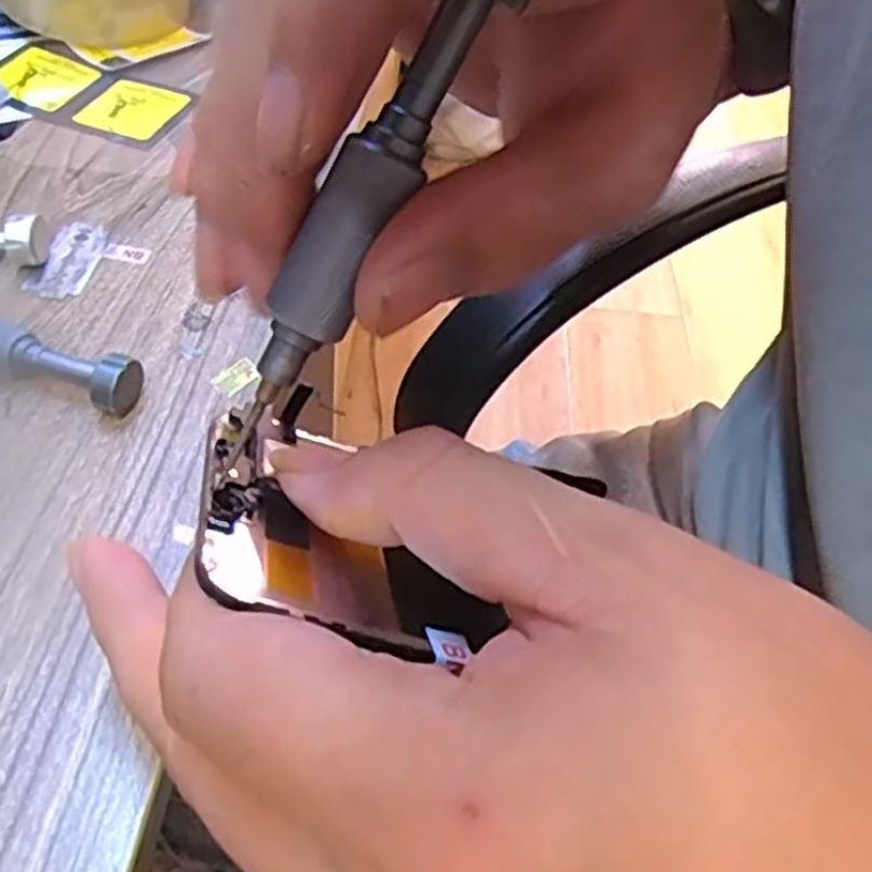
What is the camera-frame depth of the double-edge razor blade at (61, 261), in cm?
31.6
